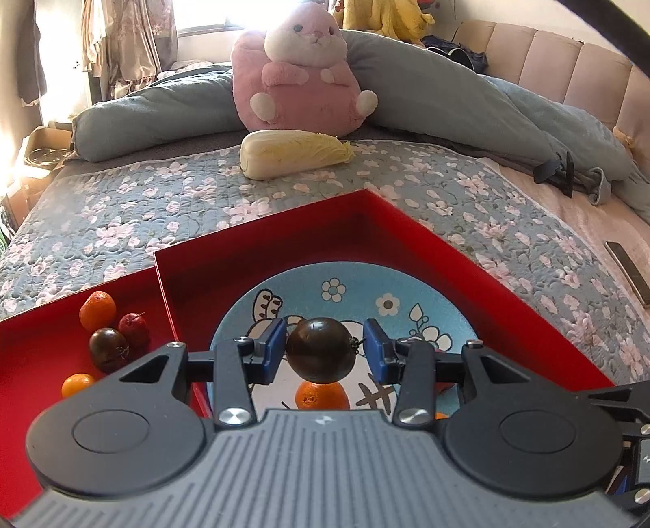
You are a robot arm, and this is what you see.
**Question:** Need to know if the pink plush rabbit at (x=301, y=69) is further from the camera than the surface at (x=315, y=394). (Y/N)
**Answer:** Y

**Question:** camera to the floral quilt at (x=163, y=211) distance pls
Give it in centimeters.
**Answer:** 40.0 centimeters

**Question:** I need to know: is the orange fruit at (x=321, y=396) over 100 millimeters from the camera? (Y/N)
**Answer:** Y

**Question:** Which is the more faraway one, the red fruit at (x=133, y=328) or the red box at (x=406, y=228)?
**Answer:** the red box

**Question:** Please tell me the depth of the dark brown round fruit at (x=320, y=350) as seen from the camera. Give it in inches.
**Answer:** 5.2 inches

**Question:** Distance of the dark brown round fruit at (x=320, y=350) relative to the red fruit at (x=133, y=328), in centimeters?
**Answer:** 17.8 centimeters

